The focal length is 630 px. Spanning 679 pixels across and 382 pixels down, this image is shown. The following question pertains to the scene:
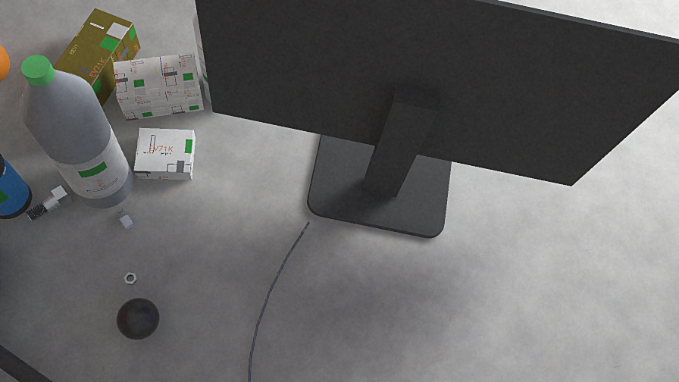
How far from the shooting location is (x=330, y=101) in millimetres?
821

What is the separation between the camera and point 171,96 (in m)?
0.975

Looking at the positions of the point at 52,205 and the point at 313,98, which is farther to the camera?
the point at 52,205

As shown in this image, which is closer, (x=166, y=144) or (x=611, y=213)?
(x=166, y=144)

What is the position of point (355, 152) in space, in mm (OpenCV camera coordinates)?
(26, -62, 1020)

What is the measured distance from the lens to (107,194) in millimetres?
911

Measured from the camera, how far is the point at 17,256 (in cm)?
90.8

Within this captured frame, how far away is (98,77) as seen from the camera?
964 mm

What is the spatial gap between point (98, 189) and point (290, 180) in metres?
0.287

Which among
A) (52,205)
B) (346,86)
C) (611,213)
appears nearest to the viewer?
(346,86)

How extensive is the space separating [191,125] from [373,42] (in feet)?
1.415

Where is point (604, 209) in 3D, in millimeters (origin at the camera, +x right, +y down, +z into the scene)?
(438, 31, 1038)

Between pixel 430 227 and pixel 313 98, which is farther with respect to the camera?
pixel 430 227

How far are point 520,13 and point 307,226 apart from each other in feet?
1.570

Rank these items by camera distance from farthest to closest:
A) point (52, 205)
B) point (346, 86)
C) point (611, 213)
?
point (611, 213) → point (52, 205) → point (346, 86)

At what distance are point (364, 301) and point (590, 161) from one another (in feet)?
1.230

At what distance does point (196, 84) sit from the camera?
0.969 metres

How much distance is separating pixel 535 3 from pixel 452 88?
0.560 meters

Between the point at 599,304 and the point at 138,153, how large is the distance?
2.448 ft

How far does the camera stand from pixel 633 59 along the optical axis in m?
0.646

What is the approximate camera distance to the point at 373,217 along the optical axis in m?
0.979

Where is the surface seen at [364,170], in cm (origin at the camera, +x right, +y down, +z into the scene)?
(4.0, -3.2, 100.9)

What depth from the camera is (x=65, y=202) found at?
924mm
